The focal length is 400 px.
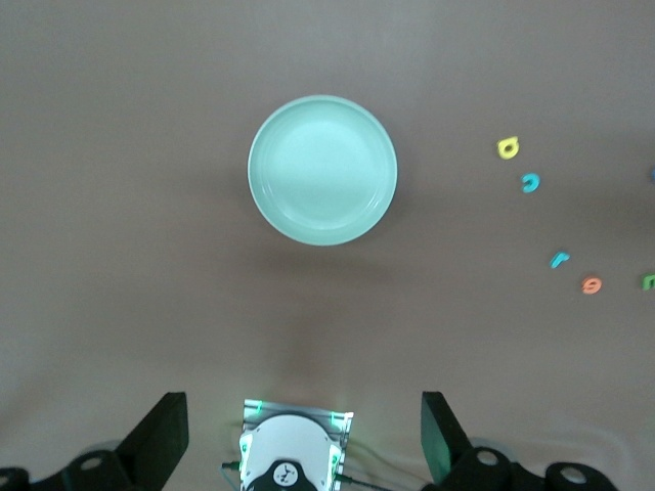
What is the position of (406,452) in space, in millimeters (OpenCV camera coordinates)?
(143, 381, 741)

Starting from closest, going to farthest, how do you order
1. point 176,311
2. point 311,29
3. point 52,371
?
point 311,29 < point 176,311 < point 52,371

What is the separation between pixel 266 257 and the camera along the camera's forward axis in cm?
60.1

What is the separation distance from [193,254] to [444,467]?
1.782 feet

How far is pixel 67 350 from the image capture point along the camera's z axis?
2.213 feet

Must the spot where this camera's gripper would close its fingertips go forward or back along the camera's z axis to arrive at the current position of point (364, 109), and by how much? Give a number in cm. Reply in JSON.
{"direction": "forward", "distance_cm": 35.4}

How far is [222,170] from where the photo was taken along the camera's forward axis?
0.553 m

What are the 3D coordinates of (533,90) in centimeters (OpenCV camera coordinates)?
(26.0, -20.5, 50.5)

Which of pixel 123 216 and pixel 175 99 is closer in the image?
pixel 175 99

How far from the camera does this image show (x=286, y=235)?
587mm

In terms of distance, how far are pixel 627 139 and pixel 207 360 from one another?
2.328 feet

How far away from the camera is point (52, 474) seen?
30.97 inches

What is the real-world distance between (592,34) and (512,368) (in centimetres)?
49.9

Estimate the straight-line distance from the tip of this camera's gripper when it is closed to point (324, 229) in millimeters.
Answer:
416

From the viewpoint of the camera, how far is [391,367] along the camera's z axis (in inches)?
26.38

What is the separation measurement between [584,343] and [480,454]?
663 millimetres

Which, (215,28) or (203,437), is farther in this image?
(203,437)

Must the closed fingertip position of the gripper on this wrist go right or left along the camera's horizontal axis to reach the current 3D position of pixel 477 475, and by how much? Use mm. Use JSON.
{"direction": "right", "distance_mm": 47}

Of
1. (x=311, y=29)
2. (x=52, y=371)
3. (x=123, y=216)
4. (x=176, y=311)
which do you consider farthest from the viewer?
(x=52, y=371)

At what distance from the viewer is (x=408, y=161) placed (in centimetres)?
54.2

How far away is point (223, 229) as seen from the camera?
586 mm

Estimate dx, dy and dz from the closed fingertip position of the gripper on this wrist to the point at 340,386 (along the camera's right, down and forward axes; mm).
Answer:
(27, 174, 523)

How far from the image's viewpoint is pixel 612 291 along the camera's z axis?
1.990 ft

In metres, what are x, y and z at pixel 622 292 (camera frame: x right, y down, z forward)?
(0.451, 0.065, 0.607)

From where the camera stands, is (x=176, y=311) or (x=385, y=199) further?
(x=176, y=311)

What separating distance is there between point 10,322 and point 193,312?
0.314 m

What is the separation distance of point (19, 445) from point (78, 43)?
744 millimetres
